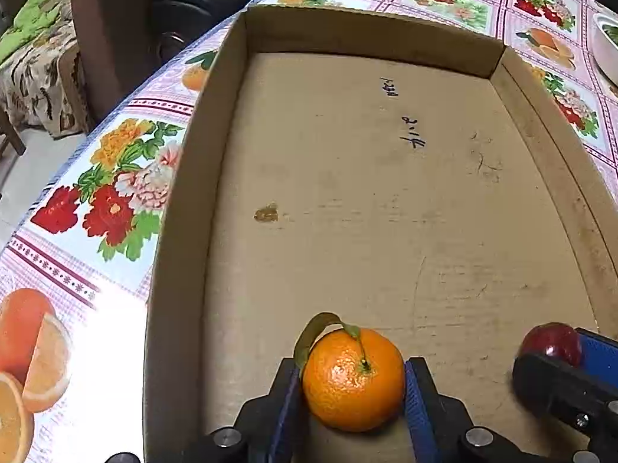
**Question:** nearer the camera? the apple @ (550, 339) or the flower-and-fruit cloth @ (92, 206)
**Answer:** the apple

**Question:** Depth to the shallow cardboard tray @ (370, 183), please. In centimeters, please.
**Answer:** approx. 17.7cm

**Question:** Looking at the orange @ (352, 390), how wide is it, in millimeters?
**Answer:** approx. 37mm

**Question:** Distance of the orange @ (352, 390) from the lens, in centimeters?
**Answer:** approx. 10.1cm

